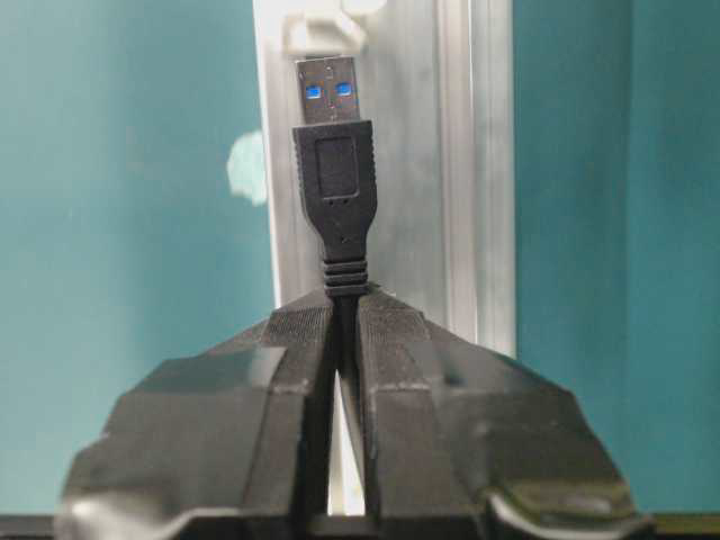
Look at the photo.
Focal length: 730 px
[request] the depth at the silver rail @ 478,170? (in cm) Round it.
[reply] 19 cm.
[request] Am I right that the spot at 330,72 is closer to the camera than the spot at 152,358, or not?
[reply] Yes.
[request] Tell me the distance between the silver rail @ 478,170 and the spot at 187,266. (in cm) Round it.
[reply] approx 8 cm
